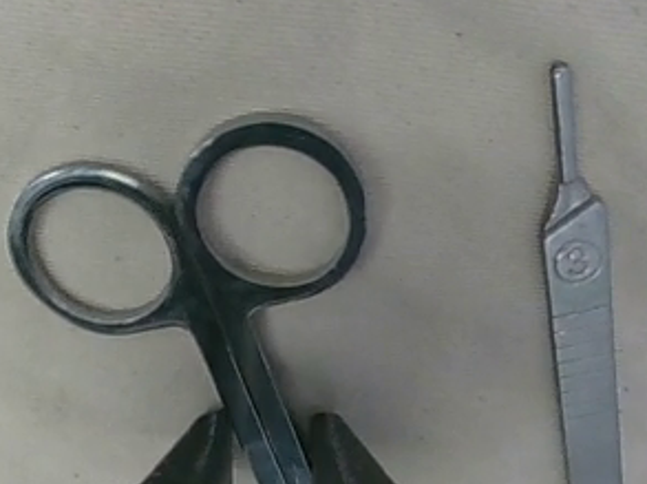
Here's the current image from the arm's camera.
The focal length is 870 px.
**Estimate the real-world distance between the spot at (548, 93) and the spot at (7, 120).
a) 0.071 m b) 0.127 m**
a)

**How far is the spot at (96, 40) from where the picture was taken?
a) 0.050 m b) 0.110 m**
b)

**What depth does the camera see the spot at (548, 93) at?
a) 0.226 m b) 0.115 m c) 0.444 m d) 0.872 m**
b)

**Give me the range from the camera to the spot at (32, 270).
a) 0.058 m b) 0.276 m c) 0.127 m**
c)

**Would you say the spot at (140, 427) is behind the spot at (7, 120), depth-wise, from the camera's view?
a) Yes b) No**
a)

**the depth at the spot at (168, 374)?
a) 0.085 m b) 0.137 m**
b)

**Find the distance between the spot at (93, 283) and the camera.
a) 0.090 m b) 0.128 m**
b)

